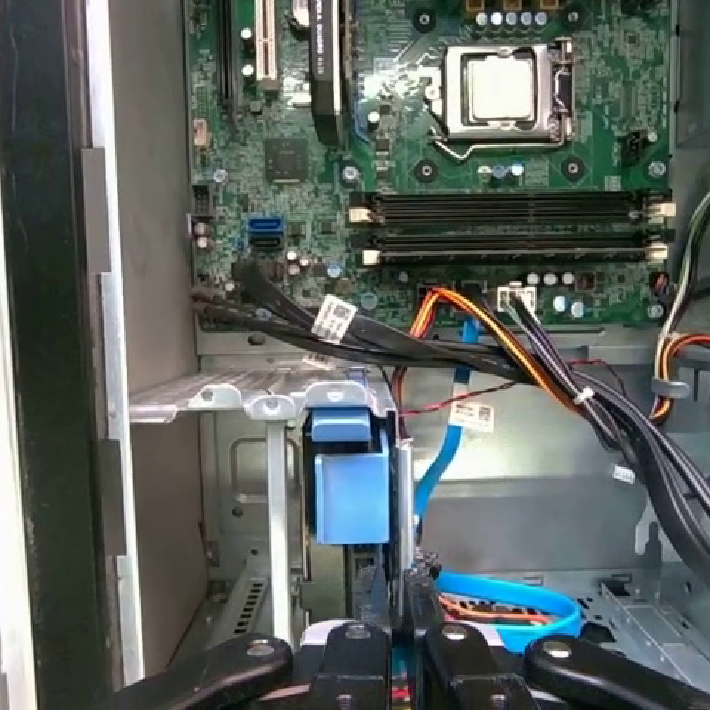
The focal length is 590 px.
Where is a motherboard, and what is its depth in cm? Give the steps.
Location: (394, 148)
Opposite edges: (191, 163), (667, 163)
Size in the image = 667 − 191 = 476 px
True size ≈ 24.2 cm
Depth = focal length × true size / size in the image = 590 × 24.2 / 476 = 30.0 cm
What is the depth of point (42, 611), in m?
0.15
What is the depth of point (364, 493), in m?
0.17
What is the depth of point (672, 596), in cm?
30.8
